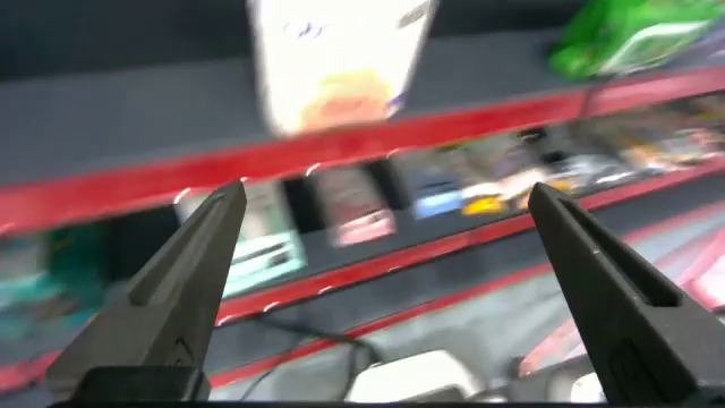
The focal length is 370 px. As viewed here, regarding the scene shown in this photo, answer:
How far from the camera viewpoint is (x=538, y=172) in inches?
34.67

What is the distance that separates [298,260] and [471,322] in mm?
808

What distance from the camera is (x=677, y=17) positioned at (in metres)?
0.435

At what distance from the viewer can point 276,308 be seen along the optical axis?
1.058 m

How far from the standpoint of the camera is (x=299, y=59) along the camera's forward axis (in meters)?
0.302

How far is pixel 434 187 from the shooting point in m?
0.842

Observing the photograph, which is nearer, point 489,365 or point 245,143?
point 245,143

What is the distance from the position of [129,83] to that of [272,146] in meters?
0.175

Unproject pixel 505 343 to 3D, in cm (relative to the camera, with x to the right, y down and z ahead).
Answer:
(50.3, 45.4, 127.4)

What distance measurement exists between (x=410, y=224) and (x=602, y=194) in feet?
1.909

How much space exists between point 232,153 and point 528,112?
35.4cm

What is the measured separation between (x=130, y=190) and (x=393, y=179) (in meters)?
0.619

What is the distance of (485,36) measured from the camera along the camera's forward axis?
52.9 centimetres

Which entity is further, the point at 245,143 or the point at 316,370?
the point at 316,370

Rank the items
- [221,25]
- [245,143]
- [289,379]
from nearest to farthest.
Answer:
1. [245,143]
2. [221,25]
3. [289,379]

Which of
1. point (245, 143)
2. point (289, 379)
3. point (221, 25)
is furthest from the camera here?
point (289, 379)

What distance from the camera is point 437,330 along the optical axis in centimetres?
124.4

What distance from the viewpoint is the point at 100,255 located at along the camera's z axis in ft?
2.216

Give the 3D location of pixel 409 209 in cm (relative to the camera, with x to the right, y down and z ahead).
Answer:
(11.5, -0.5, 85.0)

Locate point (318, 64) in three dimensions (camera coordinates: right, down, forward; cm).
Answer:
(-3.3, -12.3, 31.1)

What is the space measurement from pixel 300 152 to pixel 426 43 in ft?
0.838

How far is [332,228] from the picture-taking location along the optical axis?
0.773 meters
